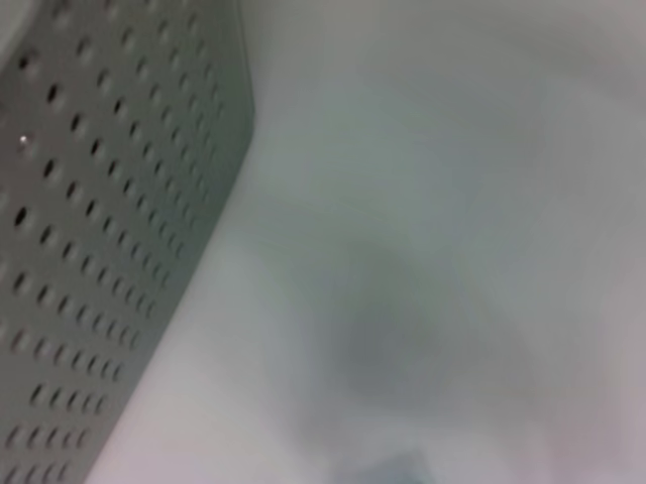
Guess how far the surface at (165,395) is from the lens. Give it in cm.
Estimated at 21.9 cm.
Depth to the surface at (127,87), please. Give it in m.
Estimated at 0.130 m.
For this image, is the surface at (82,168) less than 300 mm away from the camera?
yes
